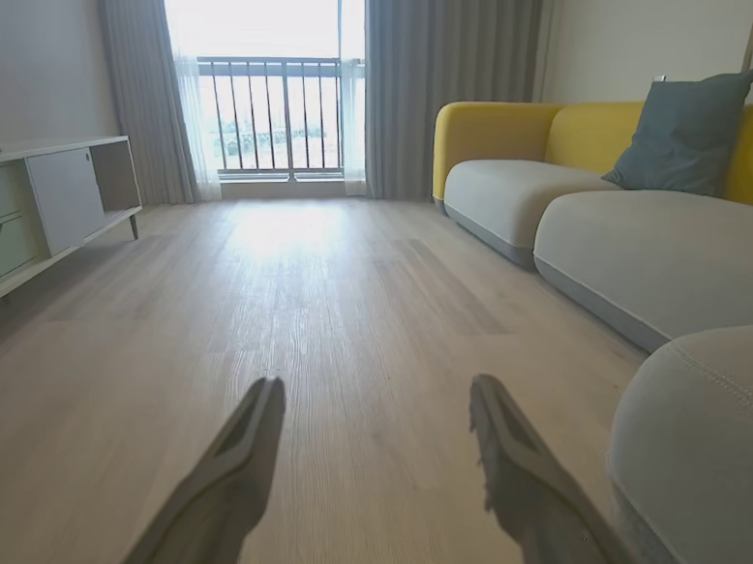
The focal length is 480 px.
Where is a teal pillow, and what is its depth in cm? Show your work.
Position in the image: (676, 160)
Edge pixels: (641, 110), (736, 142)
Apparent size = sqrt((736 - 641)^2 + (142 - 110)^2) = 100 px
True size: about 36.3 cm
Distance = focal length * true size / apparent size = 480 * 36.3 / 100 = 174.2 cm
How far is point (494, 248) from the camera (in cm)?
220.8
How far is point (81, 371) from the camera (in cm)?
120.3
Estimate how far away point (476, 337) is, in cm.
138.2
